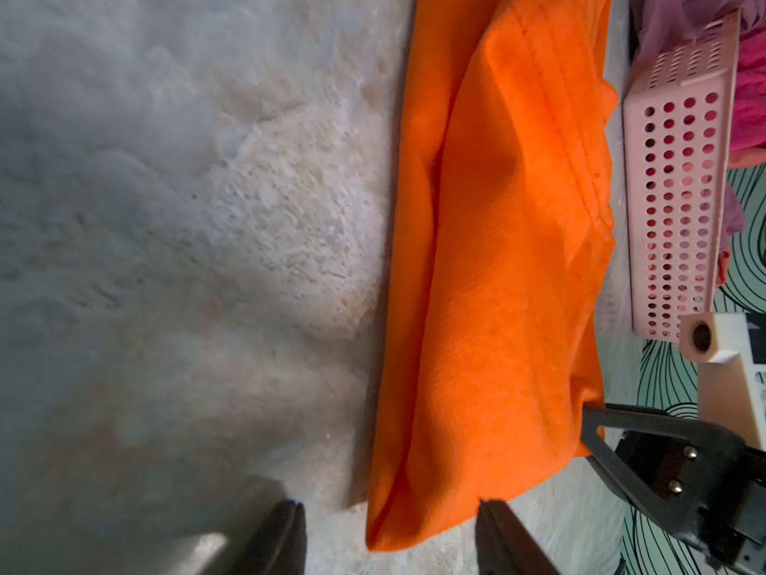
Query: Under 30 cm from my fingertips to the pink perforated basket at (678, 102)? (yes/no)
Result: no
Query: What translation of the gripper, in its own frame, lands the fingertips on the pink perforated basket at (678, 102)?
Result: 26.2 cm to the right, 10.0 cm up, 31.1 cm forward
